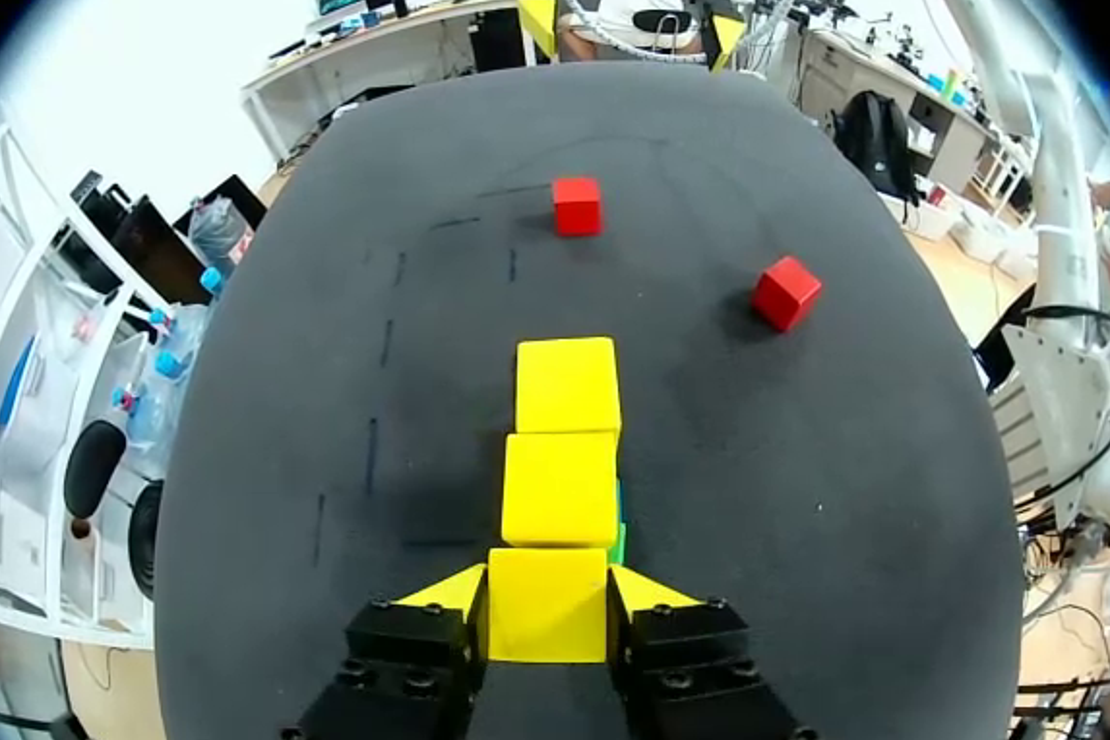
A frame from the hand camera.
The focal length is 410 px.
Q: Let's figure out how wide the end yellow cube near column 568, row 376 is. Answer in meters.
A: around 0.03 m
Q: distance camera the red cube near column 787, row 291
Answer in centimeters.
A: around 20 cm
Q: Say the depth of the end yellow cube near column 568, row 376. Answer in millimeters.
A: around 122 mm
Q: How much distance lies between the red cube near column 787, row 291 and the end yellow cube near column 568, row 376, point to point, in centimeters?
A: around 16 cm
